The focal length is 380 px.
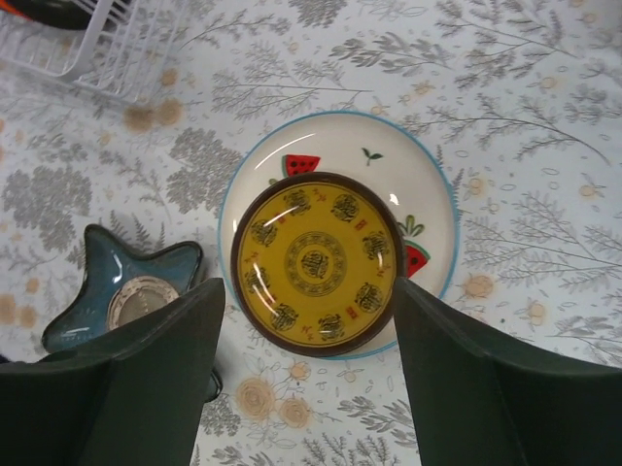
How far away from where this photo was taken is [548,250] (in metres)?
0.289

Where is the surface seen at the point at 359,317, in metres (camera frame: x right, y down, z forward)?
(0.039, 0.066, 0.310)

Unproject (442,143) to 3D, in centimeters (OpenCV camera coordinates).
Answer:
(11.0, -7.9, 31.8)

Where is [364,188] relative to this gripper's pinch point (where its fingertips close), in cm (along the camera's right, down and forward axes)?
(4.3, -5.7, 15.1)

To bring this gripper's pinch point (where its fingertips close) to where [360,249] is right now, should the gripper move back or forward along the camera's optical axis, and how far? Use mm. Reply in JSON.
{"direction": "forward", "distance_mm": 165}

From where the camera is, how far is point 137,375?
7.5cm

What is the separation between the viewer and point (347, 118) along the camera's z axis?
31.6cm

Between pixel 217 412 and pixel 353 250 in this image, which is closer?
pixel 353 250

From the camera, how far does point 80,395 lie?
0.186 feet

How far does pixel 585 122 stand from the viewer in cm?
28.5

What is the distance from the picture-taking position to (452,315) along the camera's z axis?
0.102m

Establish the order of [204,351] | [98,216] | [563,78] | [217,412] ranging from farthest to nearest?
[98,216] > [217,412] > [563,78] > [204,351]

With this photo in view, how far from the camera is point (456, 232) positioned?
0.922 ft

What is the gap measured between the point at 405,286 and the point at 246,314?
0.223 meters

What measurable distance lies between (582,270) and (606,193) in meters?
0.059

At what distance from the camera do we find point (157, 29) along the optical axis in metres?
0.421

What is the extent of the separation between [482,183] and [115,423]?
0.305 m

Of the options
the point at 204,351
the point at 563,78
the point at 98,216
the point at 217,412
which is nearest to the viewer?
the point at 204,351

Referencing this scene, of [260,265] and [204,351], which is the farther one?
[260,265]

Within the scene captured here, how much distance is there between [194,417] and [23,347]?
483mm

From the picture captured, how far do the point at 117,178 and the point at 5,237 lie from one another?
0.635ft

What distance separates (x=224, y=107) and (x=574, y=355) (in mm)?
375

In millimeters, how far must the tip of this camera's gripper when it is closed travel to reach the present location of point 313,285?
178

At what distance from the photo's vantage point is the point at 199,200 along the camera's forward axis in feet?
1.286

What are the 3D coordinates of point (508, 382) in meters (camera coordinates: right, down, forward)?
(0.031, 0.023, 0.060)

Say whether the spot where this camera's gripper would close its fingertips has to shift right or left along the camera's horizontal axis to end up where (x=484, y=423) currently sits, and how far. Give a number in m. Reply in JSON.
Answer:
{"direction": "right", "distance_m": 0.033}

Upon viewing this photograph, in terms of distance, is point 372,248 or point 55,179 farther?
point 55,179
